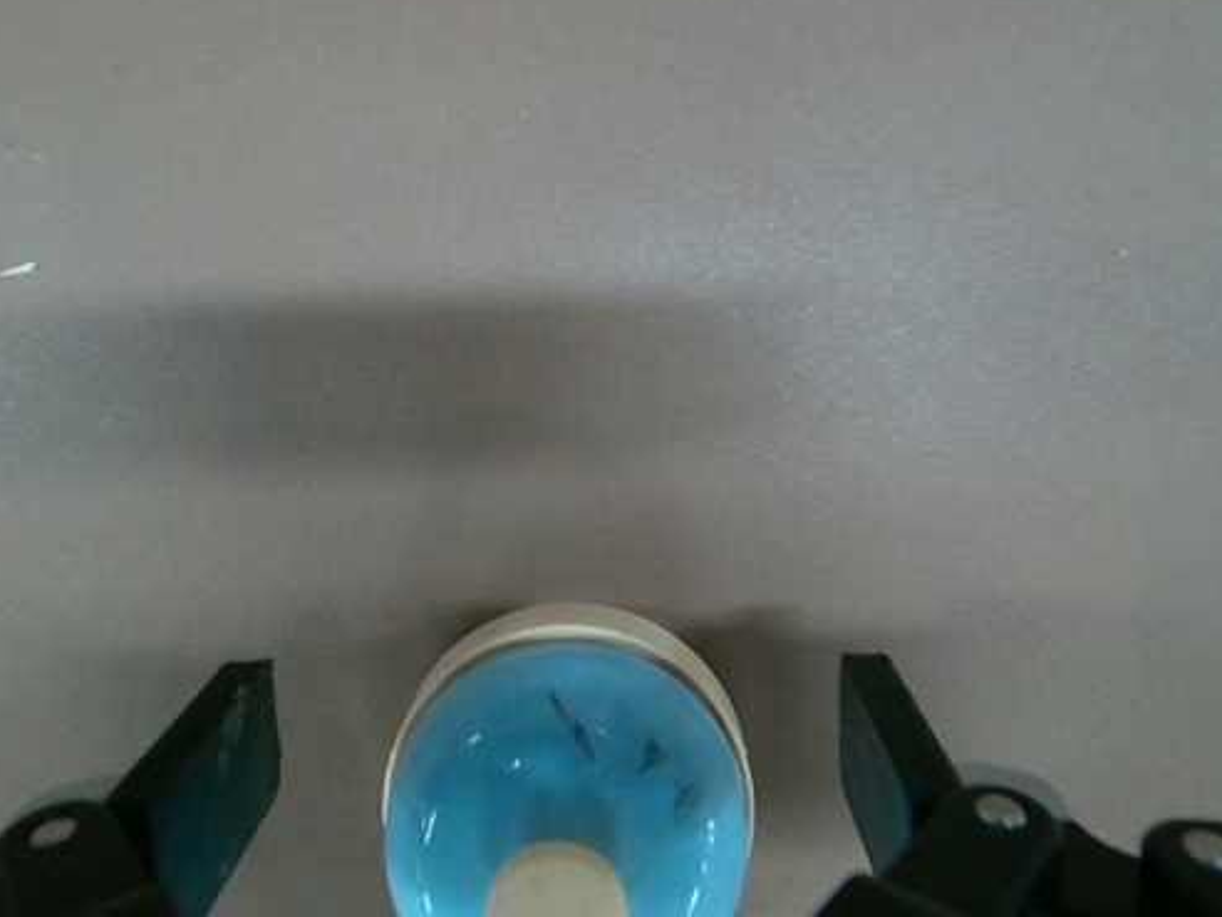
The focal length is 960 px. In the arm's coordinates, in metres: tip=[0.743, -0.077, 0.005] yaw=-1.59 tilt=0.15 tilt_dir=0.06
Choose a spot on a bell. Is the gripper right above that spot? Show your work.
Bell: at (568, 796)
Spot straight below the gripper: (557, 675)
Error right in the image ≈ 0.003 m
Error up in the image ≈ -0.009 m
Image right, in the arm's axes = (cos(yaw), sin(yaw)) = (cos(-1.59), sin(-1.59)) = (-0.019, -1.000)
Image up, in the arm's axes = (-sin(yaw), cos(yaw)) = (1.000, -0.019)
Move = error right × image right + error up × image up = 0.003 × (-0.019, -1.000) + (-0.009) × (1.000, -0.019) = (-0.009, -0.003) m
New position = tip + move = (0.743, -0.077) + (-0.009, -0.003) = (0.734, -0.080) m
Length of the move = √((-0.009)² + (-0.003)²) = 0.009 m
Lined up (within 0.02 m)? 0.009 < 0.02, so yes
